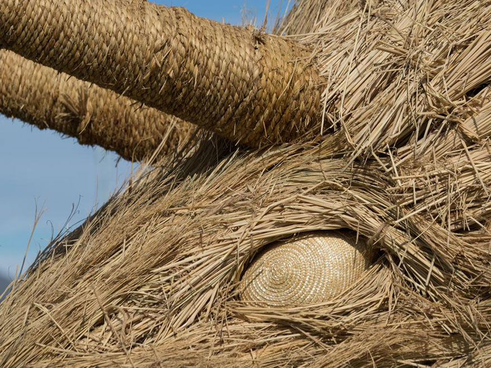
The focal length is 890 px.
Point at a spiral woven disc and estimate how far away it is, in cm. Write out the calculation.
Position in the image: (304, 270)
Opposite edges: (241, 290), (367, 250)
Apparent size = sqrt((367 - 241)**2 + (290 - 250)**2) = 132 px
Real size ~ 20.0 cm
Distance = focal length * real size / apparent size = 890 * 20.0 / 132 = 134.8 cm
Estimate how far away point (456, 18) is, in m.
1.350
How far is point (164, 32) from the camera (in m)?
1.329
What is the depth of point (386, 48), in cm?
134.7
